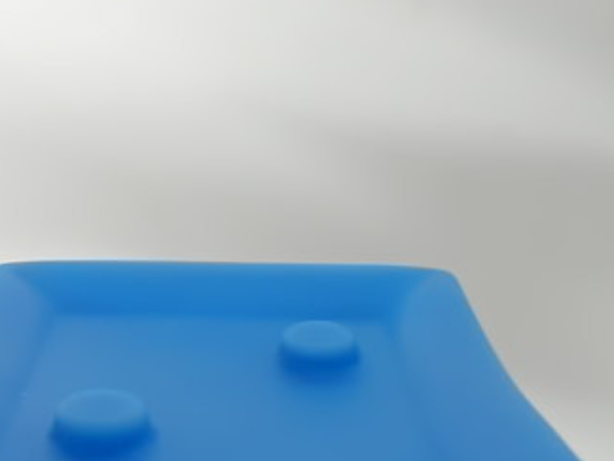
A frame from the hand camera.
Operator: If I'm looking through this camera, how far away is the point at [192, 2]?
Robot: 21.5 centimeters
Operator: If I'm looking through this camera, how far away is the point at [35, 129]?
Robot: 22.0 centimeters
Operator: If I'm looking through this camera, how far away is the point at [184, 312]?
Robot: 10.1 centimeters
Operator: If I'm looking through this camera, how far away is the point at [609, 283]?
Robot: 23.7 centimeters
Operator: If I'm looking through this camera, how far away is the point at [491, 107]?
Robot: 22.5 centimeters
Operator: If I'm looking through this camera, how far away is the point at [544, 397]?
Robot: 24.4 centimeters
